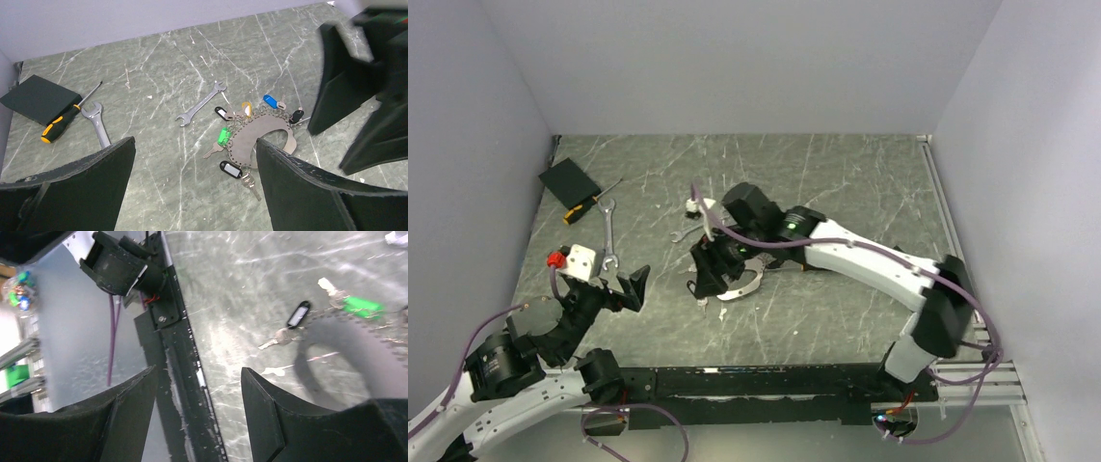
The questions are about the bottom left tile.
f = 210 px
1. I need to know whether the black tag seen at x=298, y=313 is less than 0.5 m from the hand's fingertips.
Yep.
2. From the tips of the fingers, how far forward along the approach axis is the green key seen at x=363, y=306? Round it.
About 14 cm.
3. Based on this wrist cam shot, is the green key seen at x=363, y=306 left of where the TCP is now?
Nope.
